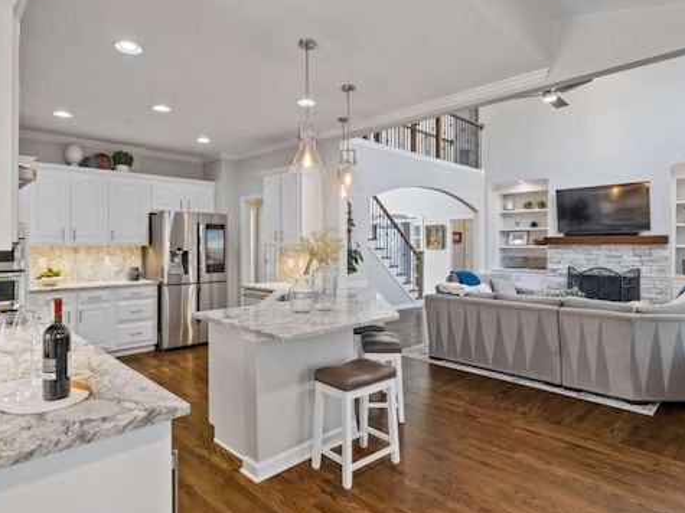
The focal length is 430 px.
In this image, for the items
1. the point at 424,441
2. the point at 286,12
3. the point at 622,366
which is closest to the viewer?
the point at 286,12

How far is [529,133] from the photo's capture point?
29.4ft

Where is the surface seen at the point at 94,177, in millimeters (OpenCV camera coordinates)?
(-3156, -1004, 5371)

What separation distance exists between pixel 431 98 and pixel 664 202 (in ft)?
18.6

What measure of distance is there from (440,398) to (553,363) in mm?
1186

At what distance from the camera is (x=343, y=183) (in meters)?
3.96

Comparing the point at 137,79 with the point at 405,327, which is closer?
the point at 137,79

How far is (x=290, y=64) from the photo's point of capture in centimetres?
320

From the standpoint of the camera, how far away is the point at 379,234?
29.1 ft

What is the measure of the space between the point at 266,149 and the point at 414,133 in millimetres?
3734

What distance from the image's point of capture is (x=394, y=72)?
3.38 metres

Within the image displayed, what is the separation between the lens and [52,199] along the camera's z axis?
16.6ft

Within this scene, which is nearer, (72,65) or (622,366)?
(72,65)

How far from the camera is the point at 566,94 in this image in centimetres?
856

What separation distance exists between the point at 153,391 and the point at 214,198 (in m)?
5.33

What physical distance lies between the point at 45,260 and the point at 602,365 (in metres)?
6.23

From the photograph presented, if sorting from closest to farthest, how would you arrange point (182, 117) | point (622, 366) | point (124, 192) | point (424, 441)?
point (424, 441), point (622, 366), point (182, 117), point (124, 192)

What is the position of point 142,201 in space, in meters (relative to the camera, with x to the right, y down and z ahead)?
(-2.73, -0.76, 5.77)

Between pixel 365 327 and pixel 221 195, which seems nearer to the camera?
pixel 365 327

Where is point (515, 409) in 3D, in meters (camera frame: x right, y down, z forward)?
(1.45, 1.28, 3.74)

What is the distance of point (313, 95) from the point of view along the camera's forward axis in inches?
154

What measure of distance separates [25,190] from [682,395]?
22.6 feet

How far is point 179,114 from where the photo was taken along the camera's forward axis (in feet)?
14.6
